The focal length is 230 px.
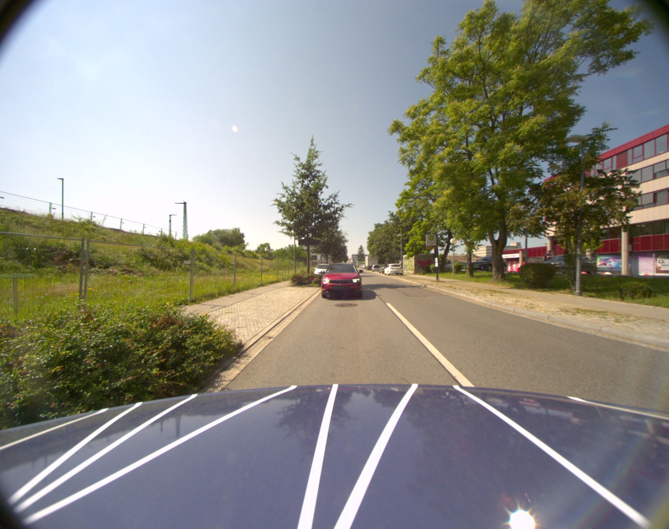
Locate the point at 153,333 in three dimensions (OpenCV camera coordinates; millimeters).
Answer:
(-2447, 897, 3162)

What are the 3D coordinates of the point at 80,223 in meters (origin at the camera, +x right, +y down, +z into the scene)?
(-25.73, -4.44, 23.66)

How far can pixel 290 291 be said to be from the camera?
14.0m

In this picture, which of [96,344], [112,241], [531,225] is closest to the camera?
[96,344]

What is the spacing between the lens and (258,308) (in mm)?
8579

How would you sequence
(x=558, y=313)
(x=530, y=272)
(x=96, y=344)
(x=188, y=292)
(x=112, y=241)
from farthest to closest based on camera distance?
(x=112, y=241) → (x=530, y=272) → (x=188, y=292) → (x=558, y=313) → (x=96, y=344)

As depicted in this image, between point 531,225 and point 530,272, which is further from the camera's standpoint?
point 530,272

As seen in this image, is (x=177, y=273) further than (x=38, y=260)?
Yes

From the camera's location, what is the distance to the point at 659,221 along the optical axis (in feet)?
99.6

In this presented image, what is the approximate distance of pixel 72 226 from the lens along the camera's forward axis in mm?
21689

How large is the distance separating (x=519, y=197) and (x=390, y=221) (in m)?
36.0

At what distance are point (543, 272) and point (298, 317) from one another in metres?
11.4

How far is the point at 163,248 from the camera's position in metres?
22.6

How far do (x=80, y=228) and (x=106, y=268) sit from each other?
12.4m

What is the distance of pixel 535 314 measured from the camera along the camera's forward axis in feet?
21.1

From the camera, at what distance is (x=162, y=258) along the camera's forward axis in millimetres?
20869

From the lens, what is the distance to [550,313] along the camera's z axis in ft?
22.3

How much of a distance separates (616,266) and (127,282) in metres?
58.7

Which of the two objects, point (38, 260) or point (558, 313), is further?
point (38, 260)

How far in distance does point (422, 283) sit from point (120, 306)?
1586 cm

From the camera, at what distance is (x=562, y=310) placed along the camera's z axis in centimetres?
727

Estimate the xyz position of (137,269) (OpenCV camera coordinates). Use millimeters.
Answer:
(-14462, 178, 17118)

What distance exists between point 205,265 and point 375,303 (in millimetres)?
21571
